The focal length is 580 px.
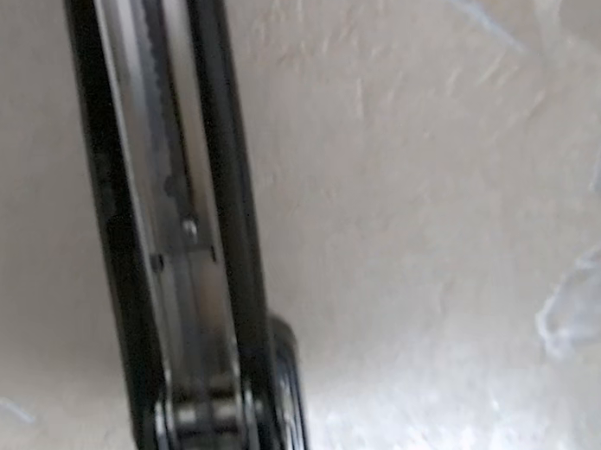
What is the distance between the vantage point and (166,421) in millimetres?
104

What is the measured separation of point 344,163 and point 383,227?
0.044 feet

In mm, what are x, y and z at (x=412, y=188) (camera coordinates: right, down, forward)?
(19, -6, 113)

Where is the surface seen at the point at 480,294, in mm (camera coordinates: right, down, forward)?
(32, 12, 118)

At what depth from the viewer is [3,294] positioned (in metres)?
0.109

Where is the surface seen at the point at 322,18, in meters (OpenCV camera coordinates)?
(0.003, -0.034, 0.106)

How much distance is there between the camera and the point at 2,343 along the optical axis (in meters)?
0.111

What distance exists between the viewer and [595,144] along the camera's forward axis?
0.375ft

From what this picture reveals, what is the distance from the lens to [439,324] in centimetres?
11.8

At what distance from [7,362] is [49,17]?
6.6 centimetres

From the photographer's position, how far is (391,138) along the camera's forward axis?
0.364 feet

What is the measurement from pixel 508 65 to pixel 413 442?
0.069 metres

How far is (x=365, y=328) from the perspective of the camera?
0.117m

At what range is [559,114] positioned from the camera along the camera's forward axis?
0.370ft

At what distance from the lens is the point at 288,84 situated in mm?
107

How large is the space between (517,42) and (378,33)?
0.023 m
